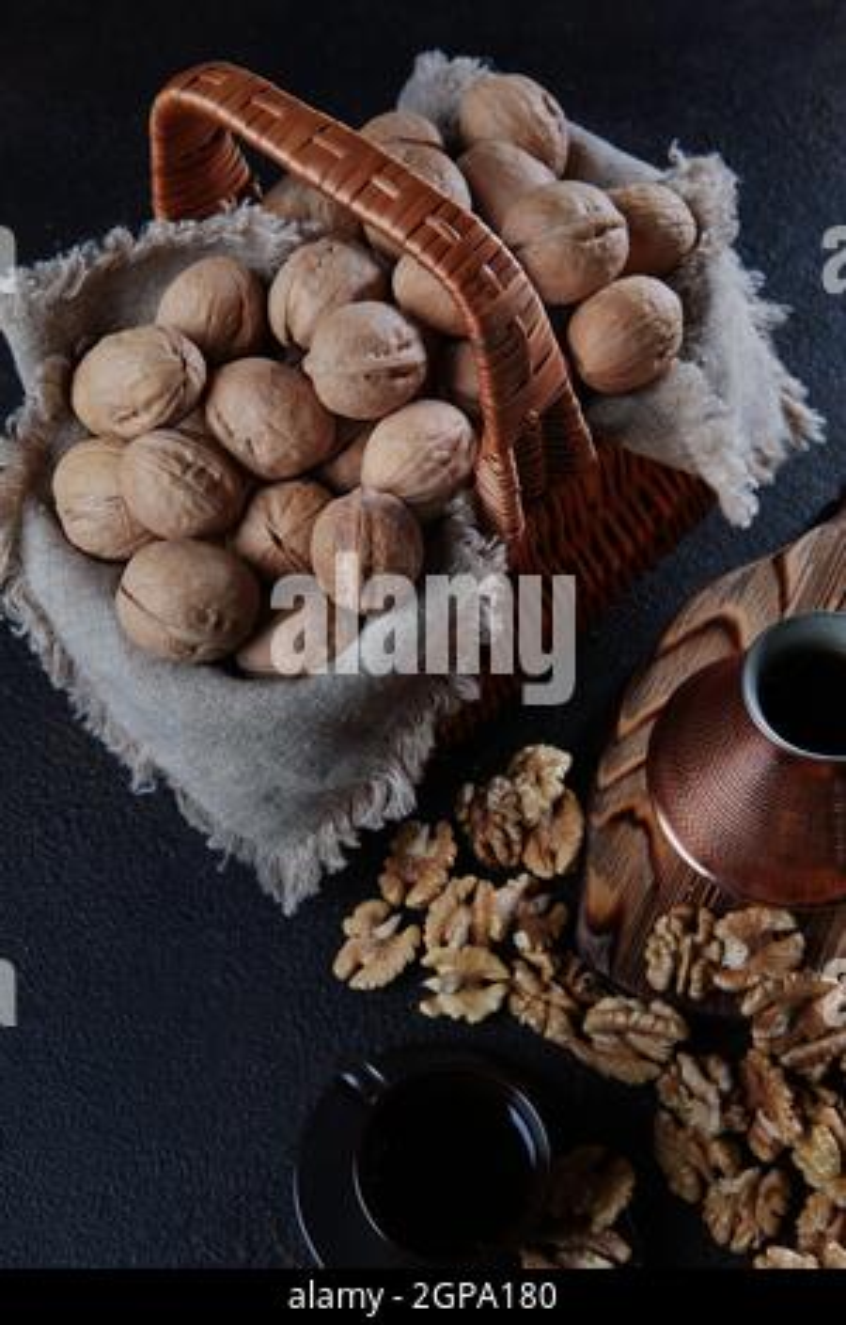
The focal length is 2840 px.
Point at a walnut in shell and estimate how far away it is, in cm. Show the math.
Location: (187, 601)
Edge pixels: (119, 593), (258, 610)
Span in the image = sqrt((258 - 119)**2 + (610 - 593)**2) = 140 px
Physical span ~ 4.1 cm
Distance from the camera = focal length * physical span / span in the image = 2840 * 4.1 / 140 = 83.2 cm
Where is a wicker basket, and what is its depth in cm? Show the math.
Location: (500, 317)
Edge pixels: (207, 69), (647, 565)
Span in the image = sqrt((647 - 207)**2 + (565 - 69)**2) = 663 px
Physical span ~ 19.3 cm
Distance from the camera = focal length * physical span / span in the image = 2840 * 19.3 / 663 = 82.7 cm
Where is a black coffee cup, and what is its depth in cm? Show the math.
Location: (449, 1162)
Edge pixels: (370, 1064), (494, 1258)
Span in the image = sqrt((494 - 370)**2 + (1258 - 1064)**2) = 230 px
Physical span ~ 6.4 cm
Distance from the camera = focal length * physical span / span in the image = 2840 * 6.4 / 230 = 79.0 cm
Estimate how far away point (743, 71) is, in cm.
106.2
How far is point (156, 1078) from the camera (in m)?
0.863
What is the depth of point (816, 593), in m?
0.814
